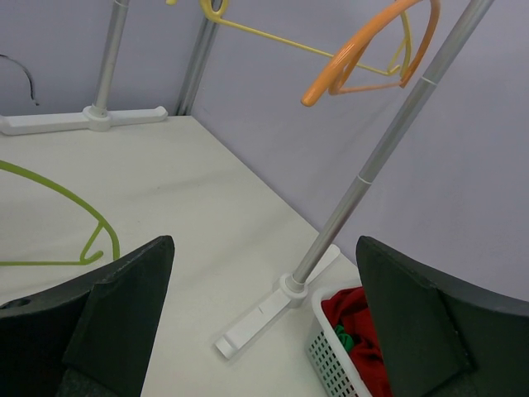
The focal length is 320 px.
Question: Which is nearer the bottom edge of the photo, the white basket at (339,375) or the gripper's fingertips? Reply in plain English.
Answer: The white basket at (339,375) is closer to the bottom edge than the gripper's fingertips.

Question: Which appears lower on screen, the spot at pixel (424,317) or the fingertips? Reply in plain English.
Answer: In the image, the spot at pixel (424,317) appears lower than the fingertips.

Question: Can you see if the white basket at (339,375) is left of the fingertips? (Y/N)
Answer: N.

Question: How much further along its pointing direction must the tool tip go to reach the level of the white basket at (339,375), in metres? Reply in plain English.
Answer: The forward offset of the white basket at (339,375) from the gripper's fingertips along the gripper's axis is 0.015m.

